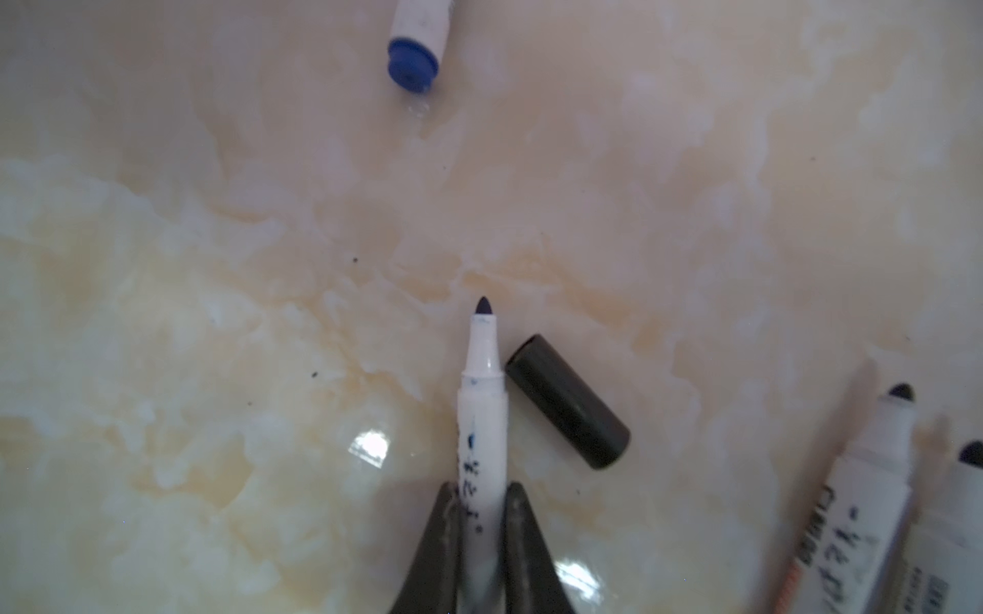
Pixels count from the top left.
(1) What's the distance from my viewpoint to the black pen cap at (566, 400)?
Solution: 9.0 centimetres.
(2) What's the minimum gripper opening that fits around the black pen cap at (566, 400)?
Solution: 1.3 centimetres.
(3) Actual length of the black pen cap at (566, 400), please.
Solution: 3.8 centimetres.
